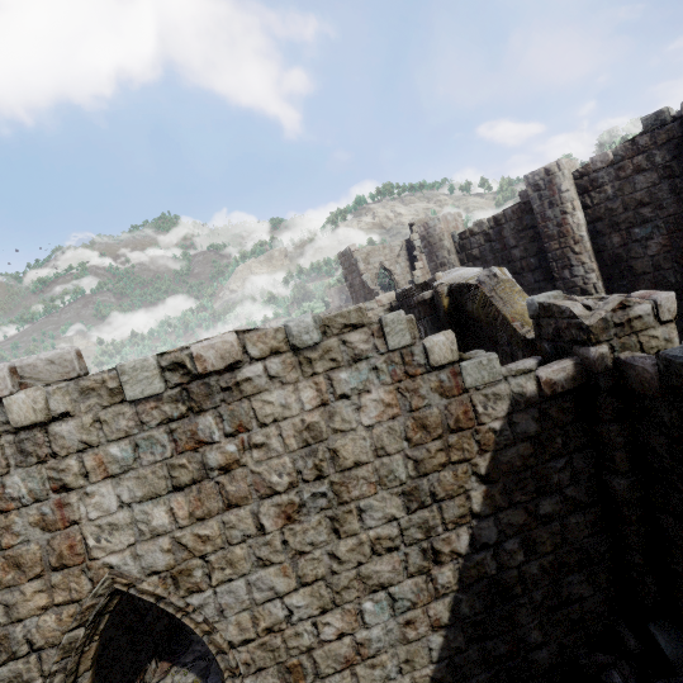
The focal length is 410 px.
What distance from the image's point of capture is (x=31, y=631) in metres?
4.89

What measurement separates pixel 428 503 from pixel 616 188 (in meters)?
11.4

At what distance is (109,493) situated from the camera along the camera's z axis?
4.98 metres

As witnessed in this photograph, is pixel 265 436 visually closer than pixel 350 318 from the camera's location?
Yes

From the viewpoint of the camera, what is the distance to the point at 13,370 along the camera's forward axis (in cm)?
491

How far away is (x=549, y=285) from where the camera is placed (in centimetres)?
1373

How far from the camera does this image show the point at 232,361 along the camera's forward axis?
16.5 feet

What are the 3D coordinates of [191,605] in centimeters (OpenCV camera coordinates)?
(-182, 323, 511)

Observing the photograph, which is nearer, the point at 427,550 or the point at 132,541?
the point at 132,541

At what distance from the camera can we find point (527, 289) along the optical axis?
14.4 metres

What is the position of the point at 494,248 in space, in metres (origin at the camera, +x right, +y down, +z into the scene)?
(5.82, -3.49, 14.98)

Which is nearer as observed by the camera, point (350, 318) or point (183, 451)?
point (183, 451)

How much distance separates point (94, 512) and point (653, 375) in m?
6.74

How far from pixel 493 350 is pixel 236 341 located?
5.79 m

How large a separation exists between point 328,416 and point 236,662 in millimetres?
3253

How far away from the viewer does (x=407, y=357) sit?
532 cm

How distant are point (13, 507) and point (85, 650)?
1.94 meters

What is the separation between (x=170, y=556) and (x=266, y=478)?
144 cm

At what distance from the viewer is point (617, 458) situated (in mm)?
5192

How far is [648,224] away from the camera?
36.4 feet

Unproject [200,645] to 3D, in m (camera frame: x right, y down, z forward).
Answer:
(-3.30, 7.20, 9.87)
